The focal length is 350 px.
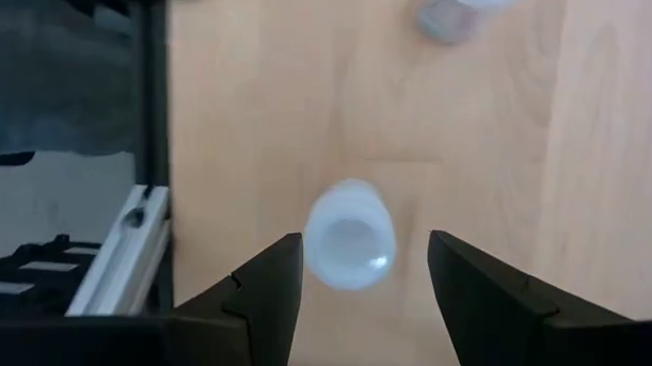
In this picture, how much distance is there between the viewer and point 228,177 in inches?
6.91

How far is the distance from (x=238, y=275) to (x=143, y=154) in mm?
131

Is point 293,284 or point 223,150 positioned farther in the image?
point 223,150

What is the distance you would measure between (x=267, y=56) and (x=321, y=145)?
0.165ft

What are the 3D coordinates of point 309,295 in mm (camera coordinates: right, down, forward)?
(-8, 59, 179)

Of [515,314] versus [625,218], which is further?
[625,218]

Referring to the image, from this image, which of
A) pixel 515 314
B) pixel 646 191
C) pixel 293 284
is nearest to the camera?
pixel 515 314

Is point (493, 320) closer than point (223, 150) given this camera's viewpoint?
Yes

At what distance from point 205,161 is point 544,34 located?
0.172 m

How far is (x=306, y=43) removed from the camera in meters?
0.164

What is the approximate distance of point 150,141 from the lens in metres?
0.176

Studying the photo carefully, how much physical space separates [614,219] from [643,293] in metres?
0.041

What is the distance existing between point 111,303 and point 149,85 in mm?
105

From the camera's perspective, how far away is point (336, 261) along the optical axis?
110 millimetres

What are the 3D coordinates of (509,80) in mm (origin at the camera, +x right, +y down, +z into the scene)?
(86, -48, 158)

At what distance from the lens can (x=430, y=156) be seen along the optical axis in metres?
0.165

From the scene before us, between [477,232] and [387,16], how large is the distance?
0.112 metres

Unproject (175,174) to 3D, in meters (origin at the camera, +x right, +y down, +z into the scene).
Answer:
(-0.077, -0.004, 0.178)

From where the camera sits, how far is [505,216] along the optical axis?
0.166 meters

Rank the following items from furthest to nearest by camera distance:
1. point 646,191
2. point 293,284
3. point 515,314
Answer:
point 646,191
point 293,284
point 515,314

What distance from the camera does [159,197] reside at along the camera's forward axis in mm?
177

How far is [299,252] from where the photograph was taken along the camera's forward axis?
0.093 meters

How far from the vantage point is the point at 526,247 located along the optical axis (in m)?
0.167
